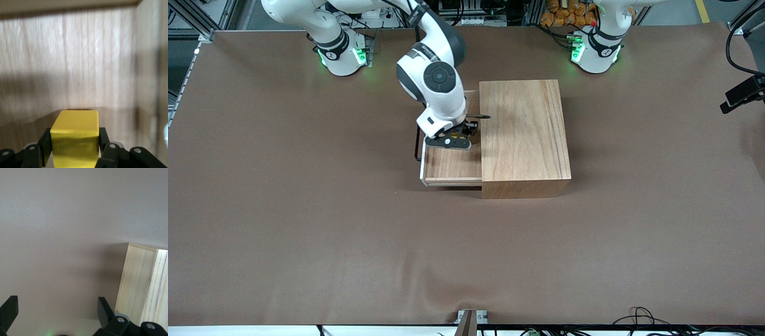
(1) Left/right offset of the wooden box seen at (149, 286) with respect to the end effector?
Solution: Roughly 277 millimeters to the right.
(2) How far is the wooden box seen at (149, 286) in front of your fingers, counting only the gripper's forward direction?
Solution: About 264 millimeters along the axis.
